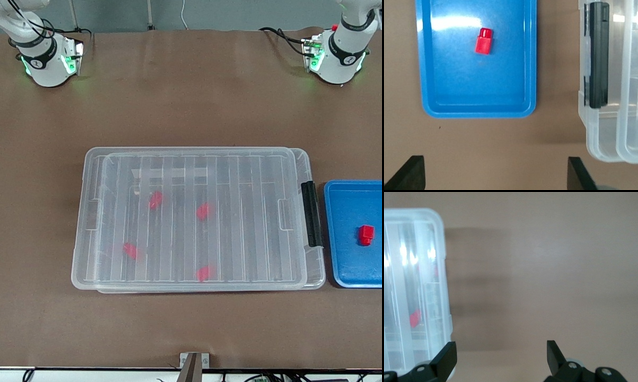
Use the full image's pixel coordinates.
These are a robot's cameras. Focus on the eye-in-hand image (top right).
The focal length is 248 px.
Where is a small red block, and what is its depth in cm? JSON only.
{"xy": [485, 41], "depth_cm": 54.7}
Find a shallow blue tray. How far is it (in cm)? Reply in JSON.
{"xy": [427, 50], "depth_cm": 56.5}
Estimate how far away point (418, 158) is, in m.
0.146
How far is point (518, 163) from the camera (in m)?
0.625
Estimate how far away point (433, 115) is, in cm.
57.8
